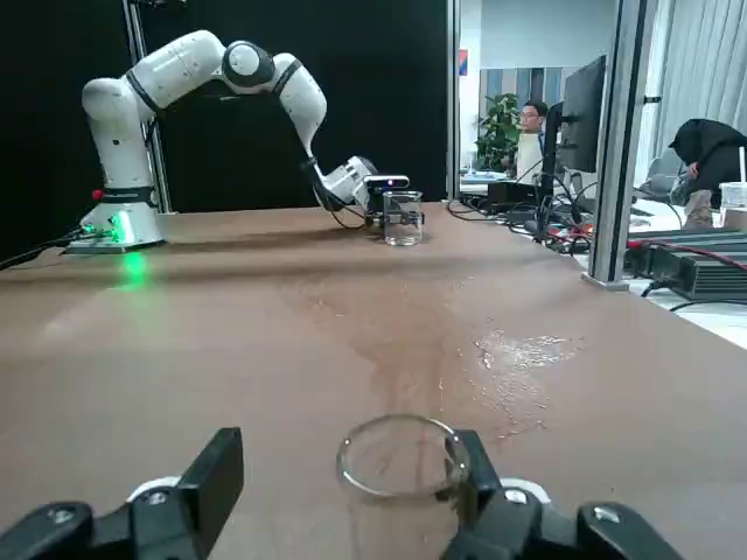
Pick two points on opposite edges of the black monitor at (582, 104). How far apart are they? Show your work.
Real span ≈ 31.1 cm
Endpoints: (576, 170), (586, 65)
Span in pixels = √((586 - 576)² + (170 - 65)²) = 105 px
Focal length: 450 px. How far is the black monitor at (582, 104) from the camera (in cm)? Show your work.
Distance from the camera = focal length · real span / span in pixels = 450 · 31.1 / 105 = 133.3 cm
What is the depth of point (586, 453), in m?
0.333
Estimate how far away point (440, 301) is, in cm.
67.7
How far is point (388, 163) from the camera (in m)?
1.800
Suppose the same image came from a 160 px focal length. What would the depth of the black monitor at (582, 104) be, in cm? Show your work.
Distance from the camera = focal length · real span / span in pixels = 160 · 31.1 / 105 = 47.4 cm
